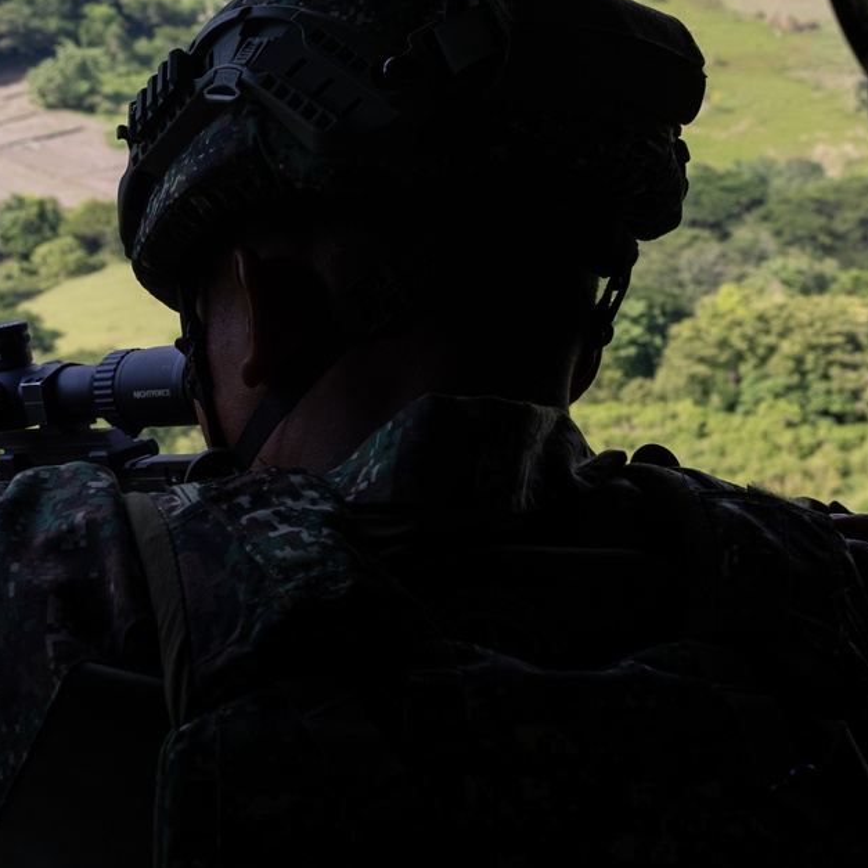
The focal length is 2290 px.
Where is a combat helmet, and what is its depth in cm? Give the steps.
Pixel: (414, 104)
Opposite edges: (123, 125), (705, 83)
Size in the image = sqrt((705 - 123)**2 + (125 - 83)**2) = 584 px
True size ~ 27.0 cm
Distance from the camera = focal length * true size / size in the image = 2290 * 27.0 / 584 = 105.9 cm
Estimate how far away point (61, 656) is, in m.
0.936
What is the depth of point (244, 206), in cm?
108.9
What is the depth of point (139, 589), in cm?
95.4
